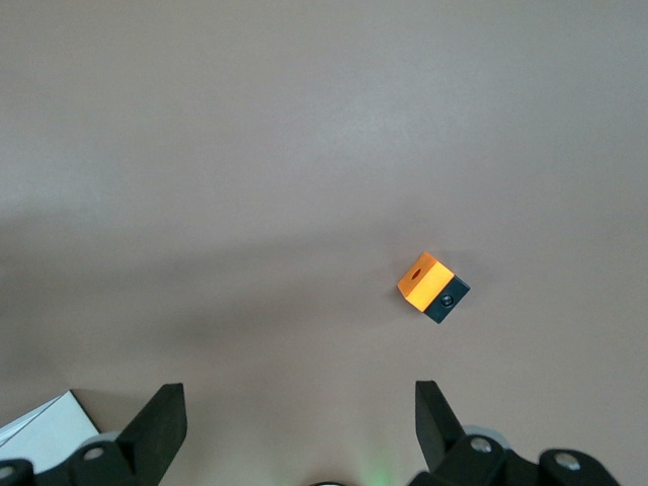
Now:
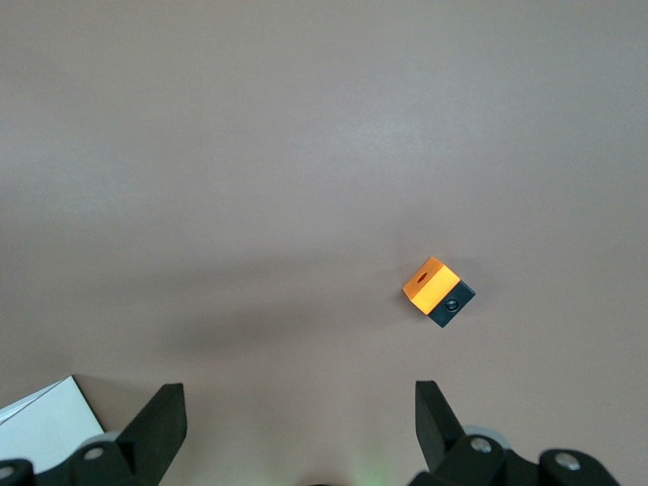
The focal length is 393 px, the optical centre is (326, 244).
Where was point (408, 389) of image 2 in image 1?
[408, 388]
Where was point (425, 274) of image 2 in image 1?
[419, 271]
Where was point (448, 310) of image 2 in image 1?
[443, 306]
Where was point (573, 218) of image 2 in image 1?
[565, 205]
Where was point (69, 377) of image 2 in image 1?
[67, 392]
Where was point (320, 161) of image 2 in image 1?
[307, 161]
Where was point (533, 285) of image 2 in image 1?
[527, 274]
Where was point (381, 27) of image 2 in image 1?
[361, 20]
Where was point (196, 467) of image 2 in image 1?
[202, 472]
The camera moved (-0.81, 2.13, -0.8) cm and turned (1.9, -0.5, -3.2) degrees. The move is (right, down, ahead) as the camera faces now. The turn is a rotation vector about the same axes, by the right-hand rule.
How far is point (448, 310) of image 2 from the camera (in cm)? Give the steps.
In image 1: (443, 306)
Lens distortion: small
Corrected for the turn = (443, 306) rotated by (-1.9, 0.5, 3.2) degrees = (443, 326)
Parallax in y = 326 − 310 = 16 px
Pixels from centre = 326 − 244 = 82 px
Depth = (focal length × move down − pixels from centre × move ahead) / parallax = (393 × 2.13 − 82 × (-0.8)) / 16 = (837.09 − (-65.6)) / 16 = 902.69 / 16 = 56.4 cm
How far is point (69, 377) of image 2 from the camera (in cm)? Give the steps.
In image 1: (67, 392)
Lens distortion: small
Corrected for the turn = (67, 392) rotated by (-1.9, 0.5, 3.2) degrees = (60, 391)
Parallax in y = 391 − 377 = 14 px
Pixels from centre = 391 − 244 = 147 px
Depth = (focal length × move down − pixels from centre × move ahead) / parallax = (393 × 2.13 − 147 × (-0.8)) / 14 = (837.09 − (-117.6)) / 14 = 954.69 / 14 = 68.2 cm
